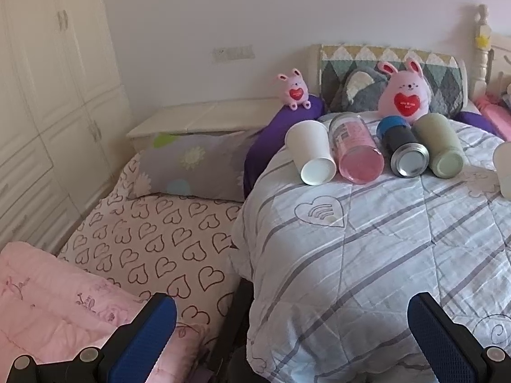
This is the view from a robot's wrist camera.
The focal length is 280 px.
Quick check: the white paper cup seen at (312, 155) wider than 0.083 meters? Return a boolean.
false
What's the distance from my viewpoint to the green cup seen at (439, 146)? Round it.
0.37 meters
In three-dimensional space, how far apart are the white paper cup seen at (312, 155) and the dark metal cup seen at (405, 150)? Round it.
0.14 meters
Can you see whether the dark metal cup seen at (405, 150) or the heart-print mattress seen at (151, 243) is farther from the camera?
the heart-print mattress
